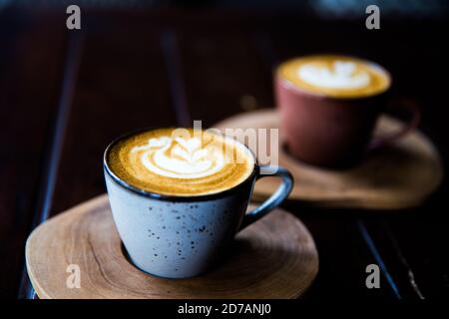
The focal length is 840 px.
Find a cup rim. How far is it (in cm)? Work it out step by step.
Pixel: (173, 196)
Endpoints: (103, 162), (252, 178)
Apparent span = sqrt((252 - 103)^2 + (178 - 162)^2) = 150 px
Physical span ≈ 8.4 cm
Distance = focal length * physical span / apparent span = 840 * 8.4 / 150 = 47.0 cm
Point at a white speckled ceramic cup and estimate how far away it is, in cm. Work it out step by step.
Pixel: (184, 221)
Endpoints: (120, 231), (289, 191)
Apparent span = sqrt((289 - 120)^2 + (231 - 191)^2) = 174 px
Physical span ≈ 10.2 cm
Distance = focal length * physical span / apparent span = 840 * 10.2 / 174 = 49.2 cm
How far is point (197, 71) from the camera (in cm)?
87.8
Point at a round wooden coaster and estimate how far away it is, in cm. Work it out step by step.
Pixel: (116, 277)
Endpoints: (26, 257), (317, 265)
Apparent span = sqrt((317 - 26)^2 + (265 - 257)^2) = 291 px
Physical span ≈ 18.1 cm
Distance = focal length * physical span / apparent span = 840 * 18.1 / 291 = 52.2 cm
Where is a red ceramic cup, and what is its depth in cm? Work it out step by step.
Pixel: (333, 124)
Endpoints: (281, 120), (412, 130)
Apparent span = sqrt((412 - 281)^2 + (130 - 120)^2) = 131 px
Physical span ≈ 10.4 cm
Distance = focal length * physical span / apparent span = 840 * 10.4 / 131 = 66.7 cm
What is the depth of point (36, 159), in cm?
64.9
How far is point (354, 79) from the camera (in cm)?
69.3
